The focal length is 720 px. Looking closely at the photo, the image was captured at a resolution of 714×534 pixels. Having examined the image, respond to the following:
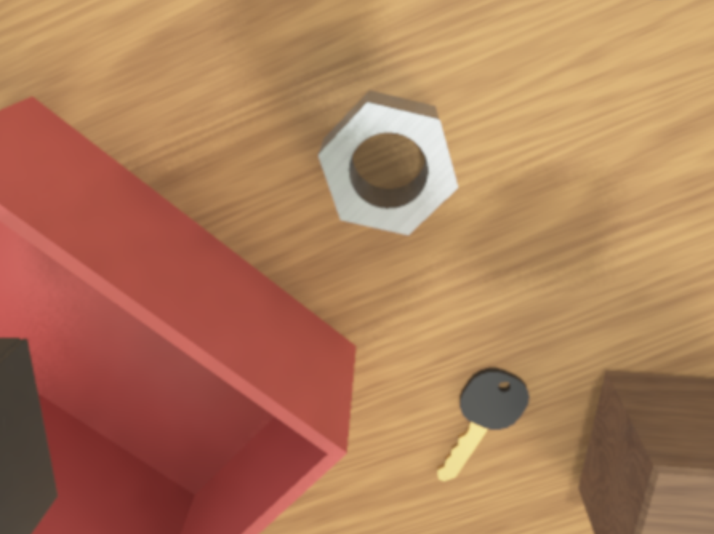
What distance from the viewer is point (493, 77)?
18.9 cm

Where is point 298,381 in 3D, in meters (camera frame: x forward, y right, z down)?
(0.187, -0.015, 0.029)

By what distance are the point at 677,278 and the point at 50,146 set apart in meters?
0.179

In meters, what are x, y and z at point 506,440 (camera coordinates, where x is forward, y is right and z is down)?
(0.238, 0.050, 0.058)

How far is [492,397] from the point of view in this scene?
0.228 m

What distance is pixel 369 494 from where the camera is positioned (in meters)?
0.250

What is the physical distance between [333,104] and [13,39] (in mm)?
85

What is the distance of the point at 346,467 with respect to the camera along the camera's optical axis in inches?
9.67

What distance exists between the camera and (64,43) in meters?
0.191

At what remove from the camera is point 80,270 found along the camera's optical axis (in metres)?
0.161

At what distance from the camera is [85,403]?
23.5 centimetres

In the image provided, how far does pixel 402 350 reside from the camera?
22.5 cm
